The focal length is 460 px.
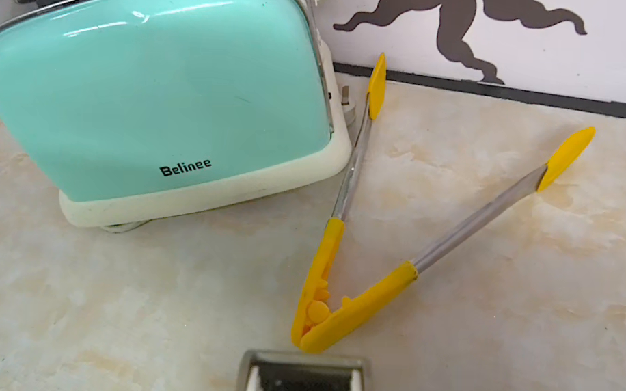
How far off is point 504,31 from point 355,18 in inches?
6.37

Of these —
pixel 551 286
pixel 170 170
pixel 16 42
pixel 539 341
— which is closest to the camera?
pixel 16 42

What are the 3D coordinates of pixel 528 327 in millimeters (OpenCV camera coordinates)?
(162, 93, 345)

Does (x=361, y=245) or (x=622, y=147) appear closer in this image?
(x=361, y=245)

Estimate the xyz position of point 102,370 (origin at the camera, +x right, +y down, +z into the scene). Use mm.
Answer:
(-171, 133, 364)

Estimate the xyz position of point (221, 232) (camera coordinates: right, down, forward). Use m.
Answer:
(-0.087, 0.033, 0.432)

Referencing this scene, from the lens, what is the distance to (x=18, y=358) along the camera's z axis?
380mm

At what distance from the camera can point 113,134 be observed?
0.365 m

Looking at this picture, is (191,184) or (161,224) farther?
(161,224)

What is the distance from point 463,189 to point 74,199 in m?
0.358

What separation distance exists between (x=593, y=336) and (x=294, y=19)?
30.3 centimetres

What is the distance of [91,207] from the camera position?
0.424 m

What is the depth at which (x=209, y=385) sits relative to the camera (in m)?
0.347

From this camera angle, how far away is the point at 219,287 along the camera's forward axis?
0.397 meters

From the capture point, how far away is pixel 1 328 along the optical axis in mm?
400

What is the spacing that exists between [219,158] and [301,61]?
109 mm

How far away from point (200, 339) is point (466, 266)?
0.743 ft

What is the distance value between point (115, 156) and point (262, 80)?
0.458 ft

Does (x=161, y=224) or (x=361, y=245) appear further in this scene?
(x=161, y=224)

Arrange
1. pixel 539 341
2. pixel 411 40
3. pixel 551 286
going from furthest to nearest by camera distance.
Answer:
pixel 411 40 → pixel 551 286 → pixel 539 341

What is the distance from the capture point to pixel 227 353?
0.361m

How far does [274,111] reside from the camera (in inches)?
14.52

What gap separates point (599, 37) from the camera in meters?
0.460
